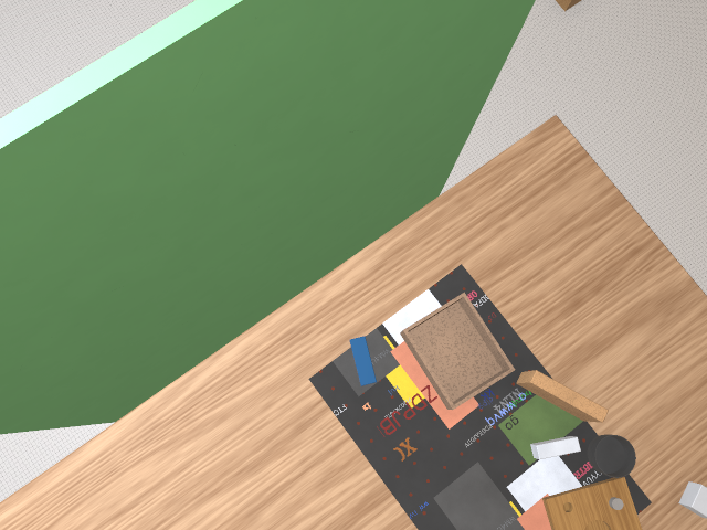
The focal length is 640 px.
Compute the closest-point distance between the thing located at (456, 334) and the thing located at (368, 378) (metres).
About 0.05 m
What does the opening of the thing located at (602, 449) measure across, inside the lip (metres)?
About 0.05 m
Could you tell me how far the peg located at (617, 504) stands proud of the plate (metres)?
About 0.01 m
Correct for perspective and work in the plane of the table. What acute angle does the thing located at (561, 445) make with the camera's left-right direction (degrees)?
About 11°
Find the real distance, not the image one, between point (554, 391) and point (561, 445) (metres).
About 0.09 m
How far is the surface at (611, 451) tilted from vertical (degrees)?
About 90°
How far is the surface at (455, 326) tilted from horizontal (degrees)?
About 0°
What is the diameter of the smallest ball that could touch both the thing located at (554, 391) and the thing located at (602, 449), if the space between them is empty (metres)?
About 0.03 m
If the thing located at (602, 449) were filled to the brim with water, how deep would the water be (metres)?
About 0.03 m
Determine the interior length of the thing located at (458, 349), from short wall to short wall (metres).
About 0.12 m
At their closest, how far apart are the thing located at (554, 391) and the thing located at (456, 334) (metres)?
About 0.02 m
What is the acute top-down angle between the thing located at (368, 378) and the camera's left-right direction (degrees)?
About 76°
